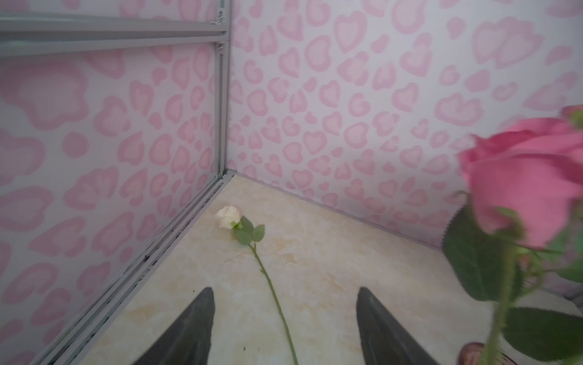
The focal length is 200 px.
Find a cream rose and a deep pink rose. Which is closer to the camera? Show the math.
Cream rose: pixel (228, 217), depth: about 52.4 cm
Deep pink rose: pixel (524, 179), depth: about 9.6 cm
Comparison: 9.6 < 52.4
Answer: deep pink rose
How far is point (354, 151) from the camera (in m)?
0.60
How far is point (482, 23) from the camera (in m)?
0.41
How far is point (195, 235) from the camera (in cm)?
51.7
